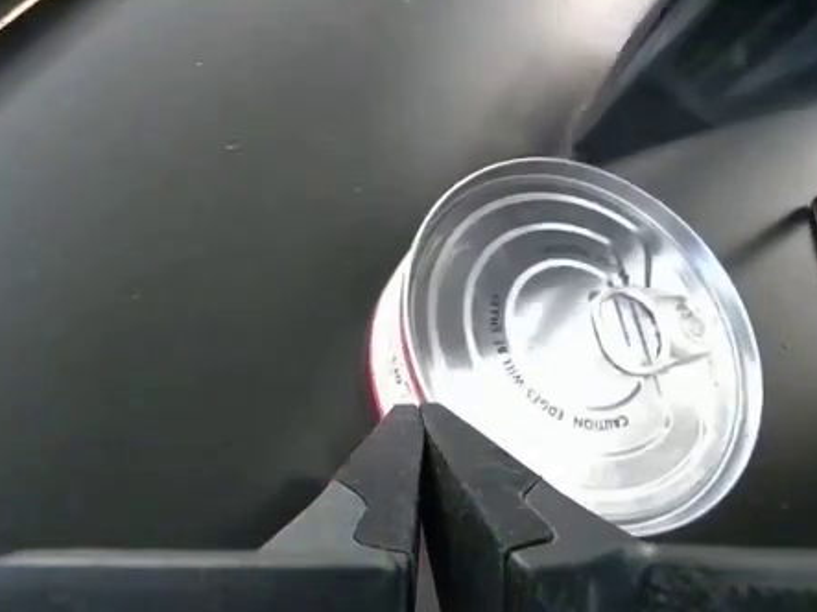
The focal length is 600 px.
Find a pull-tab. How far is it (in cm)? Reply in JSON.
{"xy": [679, 323], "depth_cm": 12.5}
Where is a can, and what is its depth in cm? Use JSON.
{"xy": [572, 332], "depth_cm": 12.2}
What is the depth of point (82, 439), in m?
0.125
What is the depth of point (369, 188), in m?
0.165
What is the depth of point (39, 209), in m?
0.139
